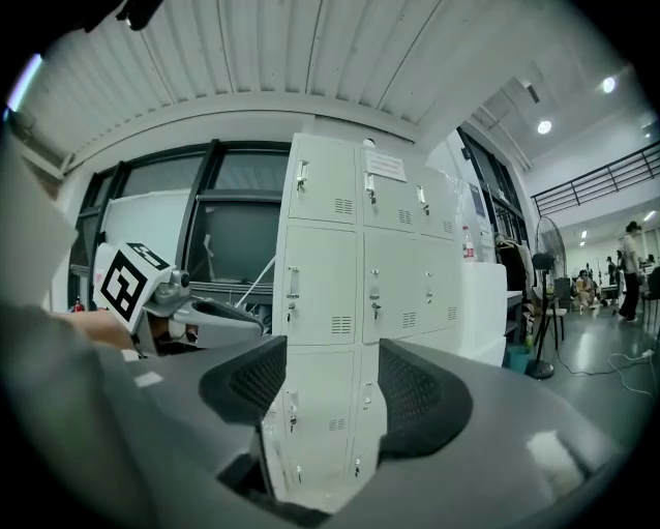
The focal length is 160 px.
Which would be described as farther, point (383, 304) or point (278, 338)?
point (383, 304)

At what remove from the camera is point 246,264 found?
1.275 metres

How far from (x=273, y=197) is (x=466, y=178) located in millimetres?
2343

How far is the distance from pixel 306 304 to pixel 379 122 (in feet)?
5.746

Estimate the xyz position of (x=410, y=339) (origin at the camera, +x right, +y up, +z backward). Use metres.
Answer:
(0.335, -0.314, -0.580)

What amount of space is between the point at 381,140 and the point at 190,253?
204.1cm

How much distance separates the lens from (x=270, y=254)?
1.297 m

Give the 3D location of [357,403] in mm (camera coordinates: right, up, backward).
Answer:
(108, -557, -504)

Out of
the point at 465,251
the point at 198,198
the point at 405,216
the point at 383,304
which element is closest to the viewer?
the point at 383,304

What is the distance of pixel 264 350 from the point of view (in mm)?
75

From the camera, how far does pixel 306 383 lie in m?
0.482

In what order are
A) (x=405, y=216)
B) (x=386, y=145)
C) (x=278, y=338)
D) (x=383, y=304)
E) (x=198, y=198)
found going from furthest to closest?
(x=386, y=145), (x=198, y=198), (x=405, y=216), (x=383, y=304), (x=278, y=338)

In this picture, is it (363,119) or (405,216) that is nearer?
(405,216)

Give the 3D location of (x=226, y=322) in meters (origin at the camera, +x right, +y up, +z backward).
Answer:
(-0.115, -0.064, -0.150)

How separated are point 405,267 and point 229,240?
1393 mm

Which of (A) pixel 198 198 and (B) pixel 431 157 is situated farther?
(B) pixel 431 157

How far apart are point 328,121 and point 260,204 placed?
40.46 inches

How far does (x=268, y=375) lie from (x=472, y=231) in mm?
1283

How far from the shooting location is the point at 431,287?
63.1cm

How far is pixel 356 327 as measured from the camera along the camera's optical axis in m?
0.543

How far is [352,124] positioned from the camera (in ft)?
4.029

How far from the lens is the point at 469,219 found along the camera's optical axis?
2.741 ft

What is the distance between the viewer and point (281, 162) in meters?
1.443
